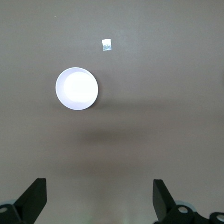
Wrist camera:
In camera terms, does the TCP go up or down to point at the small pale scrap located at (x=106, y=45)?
up
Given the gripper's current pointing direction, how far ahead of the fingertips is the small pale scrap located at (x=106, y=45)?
approximately 14.4 inches
